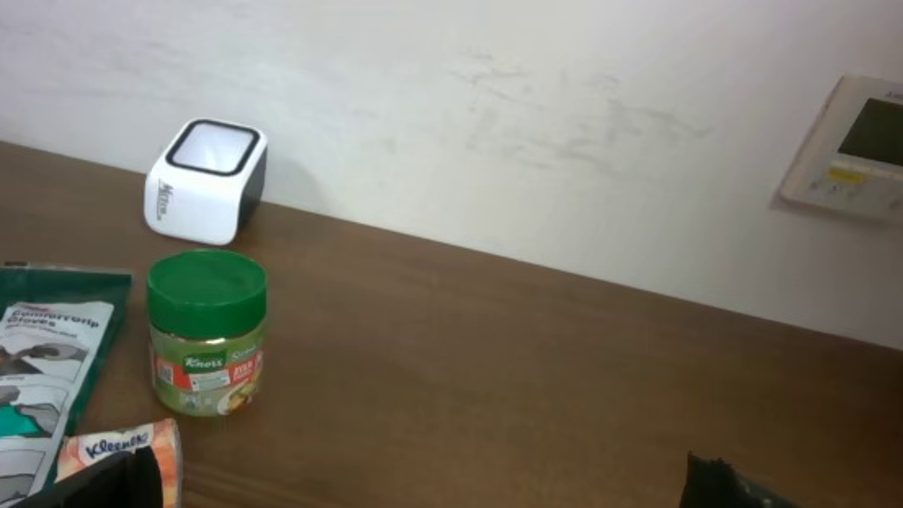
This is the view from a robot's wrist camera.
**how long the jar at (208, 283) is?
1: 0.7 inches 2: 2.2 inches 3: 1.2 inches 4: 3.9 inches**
4

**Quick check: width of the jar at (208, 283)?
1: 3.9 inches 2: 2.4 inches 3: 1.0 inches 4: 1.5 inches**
2

